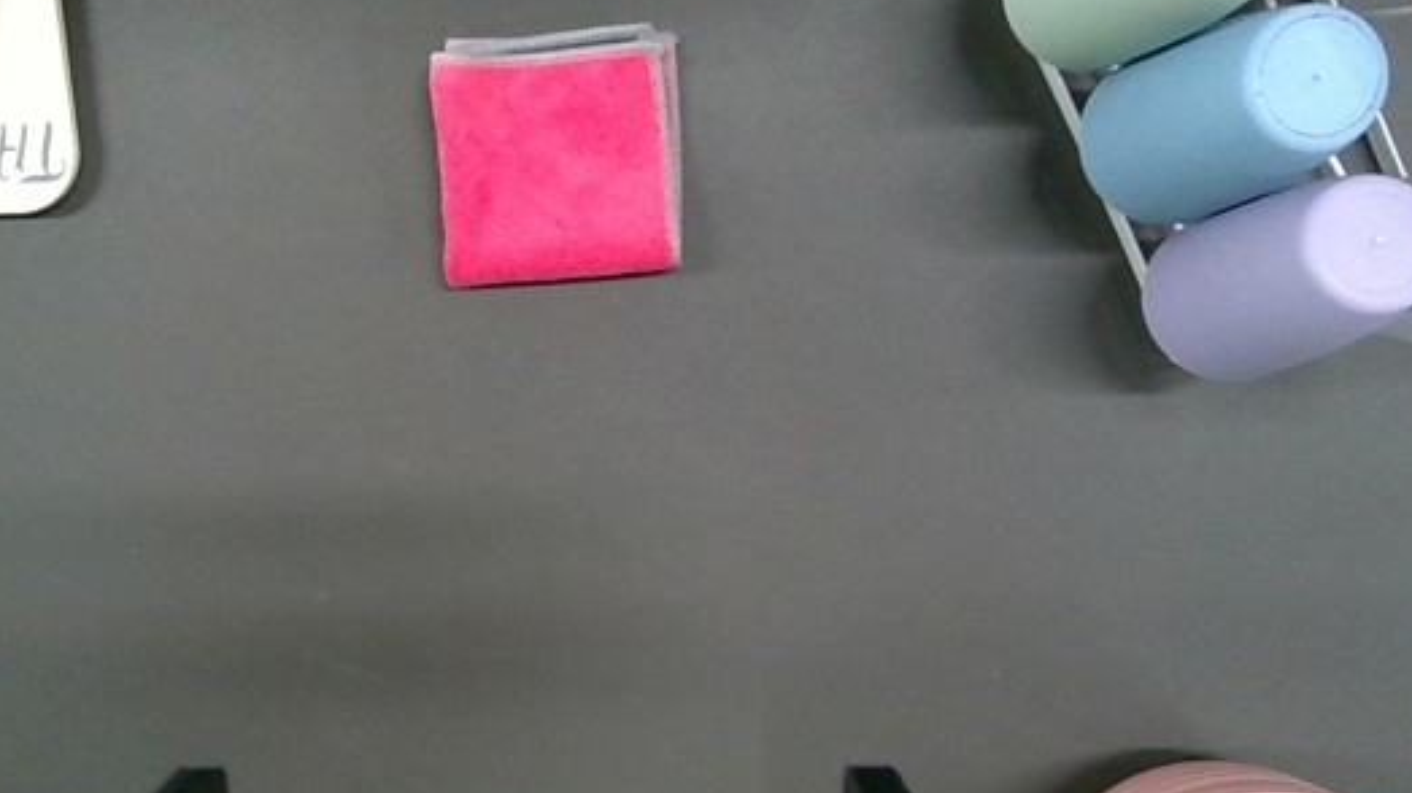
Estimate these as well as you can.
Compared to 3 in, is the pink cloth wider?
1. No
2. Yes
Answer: 2
